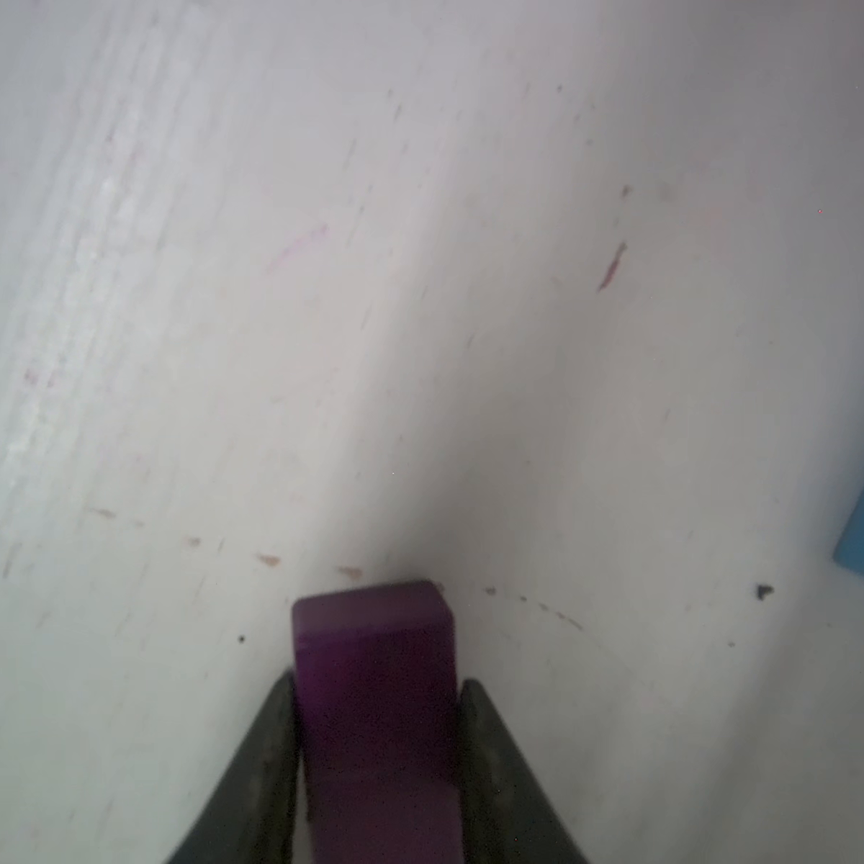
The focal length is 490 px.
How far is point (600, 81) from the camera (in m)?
0.09
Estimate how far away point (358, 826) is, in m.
0.09
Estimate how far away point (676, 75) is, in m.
0.10
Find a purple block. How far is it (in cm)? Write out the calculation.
Pixel: (372, 637)
Opposite edges: (300, 729), (456, 721)
Apparent size = √((456 − 300)² + (729 − 721)²) = 156 px
True size ≈ 2.7 cm
Depth = focal length × true size ÷ apparent size = 490 × 2.7 ÷ 156 = 8.5 cm
